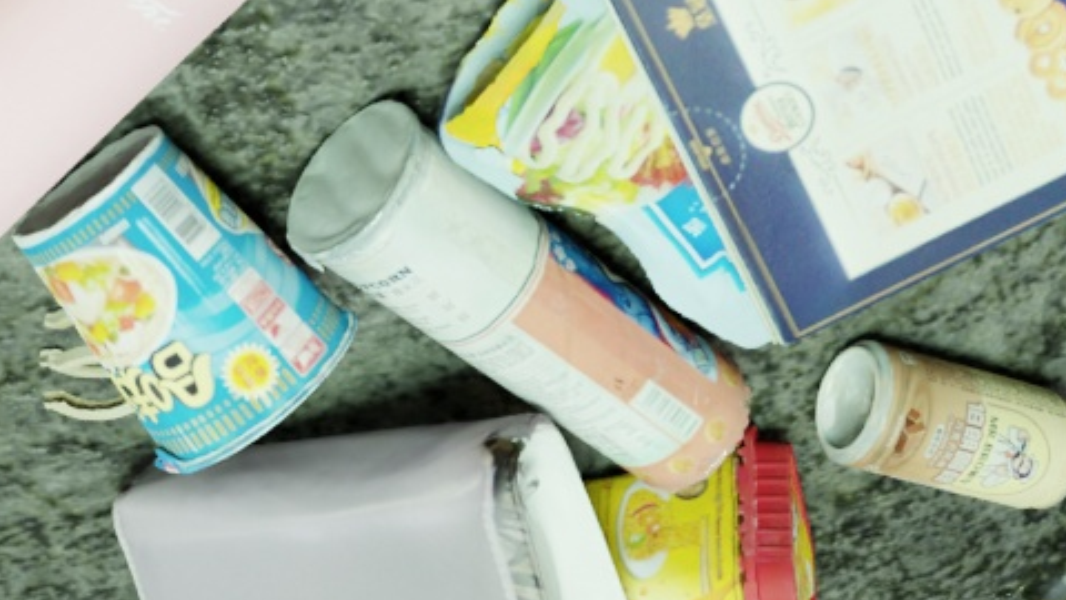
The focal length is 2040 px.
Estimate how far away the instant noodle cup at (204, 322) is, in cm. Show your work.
Edges: (41, 200), (276, 427)
True span across the view ≈ 12.7 cm
Apparent span = sqrt((276 - 41)^2 + (427 - 200)^2) = 327 px
Depth = focal length * true span / apparent span = 2040 * 12.7 / 327 = 79.2 cm
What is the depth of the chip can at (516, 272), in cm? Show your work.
Edges: (315, 150), (720, 465)
True span across the view ≈ 21.3 cm
Apparent span = sqrt((720 - 315)^2 + (465 - 150)^2) = 513 px
Depth = focal length * true span / apparent span = 2040 * 21.3 / 513 = 84.7 cm
